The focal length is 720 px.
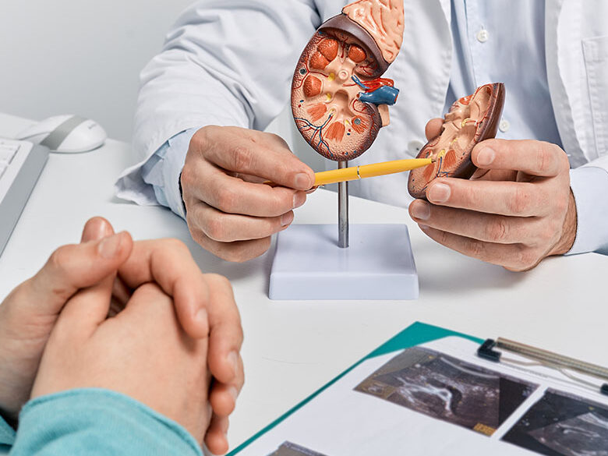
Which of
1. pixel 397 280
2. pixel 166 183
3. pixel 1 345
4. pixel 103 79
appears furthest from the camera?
pixel 103 79

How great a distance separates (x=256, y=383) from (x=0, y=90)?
178 cm

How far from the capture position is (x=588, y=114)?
120 centimetres

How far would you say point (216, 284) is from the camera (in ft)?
1.78

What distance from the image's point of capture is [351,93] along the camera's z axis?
0.82m

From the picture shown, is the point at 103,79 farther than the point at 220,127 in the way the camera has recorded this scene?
Yes

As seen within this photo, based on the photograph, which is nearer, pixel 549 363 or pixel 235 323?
pixel 235 323

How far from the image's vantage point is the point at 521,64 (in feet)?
4.07

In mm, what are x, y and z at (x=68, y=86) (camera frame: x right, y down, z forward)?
(-718, -429, 2173)

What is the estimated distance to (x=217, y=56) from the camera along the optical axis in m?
1.30

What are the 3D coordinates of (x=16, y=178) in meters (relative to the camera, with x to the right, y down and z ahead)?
(-0.44, -0.08, 1.08)

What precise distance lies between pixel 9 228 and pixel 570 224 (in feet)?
2.39

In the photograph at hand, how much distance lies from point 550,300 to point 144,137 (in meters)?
0.65

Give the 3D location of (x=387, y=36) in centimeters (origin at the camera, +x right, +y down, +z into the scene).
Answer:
(9, -21, 80)

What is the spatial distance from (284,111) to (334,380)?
2.96 ft

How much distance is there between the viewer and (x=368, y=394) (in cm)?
62

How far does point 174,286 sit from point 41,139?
95 centimetres

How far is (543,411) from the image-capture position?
1.95 ft

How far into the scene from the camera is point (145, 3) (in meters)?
2.12

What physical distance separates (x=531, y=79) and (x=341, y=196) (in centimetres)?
55

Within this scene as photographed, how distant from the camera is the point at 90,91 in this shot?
2208 millimetres

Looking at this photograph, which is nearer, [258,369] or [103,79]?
[258,369]

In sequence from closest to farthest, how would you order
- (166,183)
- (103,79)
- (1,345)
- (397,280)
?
(1,345) < (397,280) < (166,183) < (103,79)
